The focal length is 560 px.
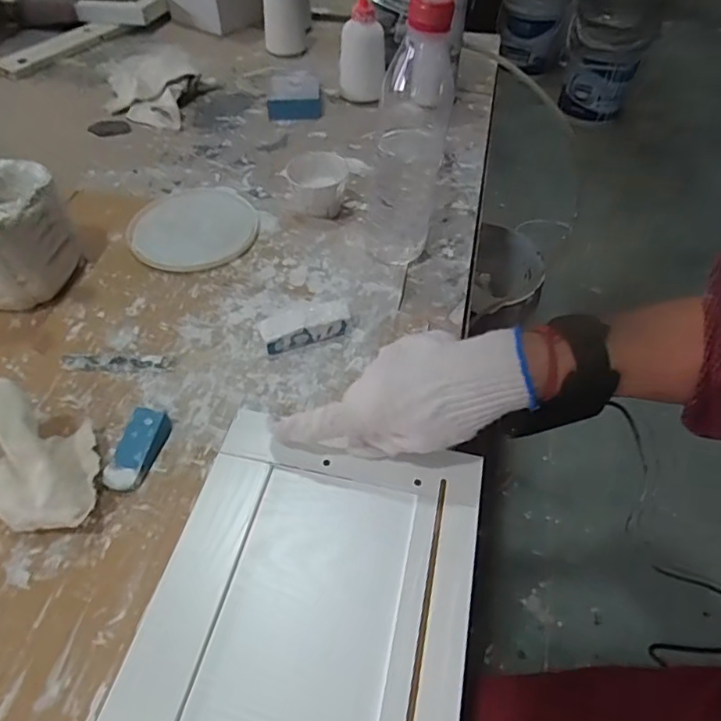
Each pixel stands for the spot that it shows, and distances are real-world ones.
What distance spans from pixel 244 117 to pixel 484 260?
772mm

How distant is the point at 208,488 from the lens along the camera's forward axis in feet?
1.23

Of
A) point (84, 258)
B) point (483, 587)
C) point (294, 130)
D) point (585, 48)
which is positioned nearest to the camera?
point (84, 258)

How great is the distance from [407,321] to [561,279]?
132.3cm

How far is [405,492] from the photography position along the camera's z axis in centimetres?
36.9

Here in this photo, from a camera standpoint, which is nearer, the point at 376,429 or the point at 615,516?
the point at 376,429

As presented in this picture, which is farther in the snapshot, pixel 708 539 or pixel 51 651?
pixel 708 539

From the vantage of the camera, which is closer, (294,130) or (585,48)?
(294,130)

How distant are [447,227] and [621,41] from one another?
2.02 m

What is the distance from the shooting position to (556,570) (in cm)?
111.9

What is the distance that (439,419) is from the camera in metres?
0.33

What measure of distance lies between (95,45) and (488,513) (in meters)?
1.13

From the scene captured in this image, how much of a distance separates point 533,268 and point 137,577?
1.11 metres

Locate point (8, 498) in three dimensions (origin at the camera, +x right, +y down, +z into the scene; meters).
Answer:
(-0.215, 0.085, 0.343)

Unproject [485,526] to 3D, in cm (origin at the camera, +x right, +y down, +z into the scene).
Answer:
(26.4, 34.9, 118.0)

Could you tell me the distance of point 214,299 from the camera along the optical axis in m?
0.50

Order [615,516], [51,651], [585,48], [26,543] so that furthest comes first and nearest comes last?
[585,48] → [615,516] → [26,543] → [51,651]

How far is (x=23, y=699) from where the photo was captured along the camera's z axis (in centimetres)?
29.9

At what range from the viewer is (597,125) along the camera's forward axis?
2342 millimetres

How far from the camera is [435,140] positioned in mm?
686

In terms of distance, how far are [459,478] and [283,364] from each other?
6.62 inches

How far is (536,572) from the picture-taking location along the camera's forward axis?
3.652 ft

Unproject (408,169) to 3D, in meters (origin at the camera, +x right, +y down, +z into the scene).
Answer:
(0.056, -0.222, 0.652)
